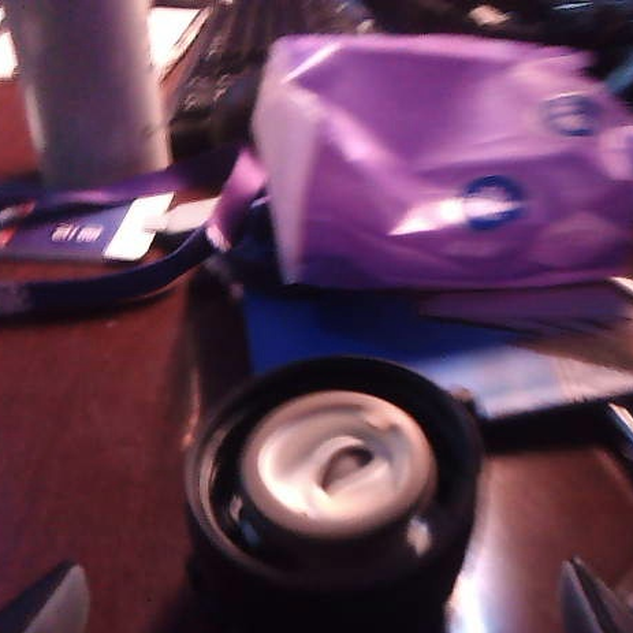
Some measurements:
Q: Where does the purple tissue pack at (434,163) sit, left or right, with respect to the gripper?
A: right
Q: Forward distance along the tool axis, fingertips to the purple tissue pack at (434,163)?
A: 15.5 cm more.
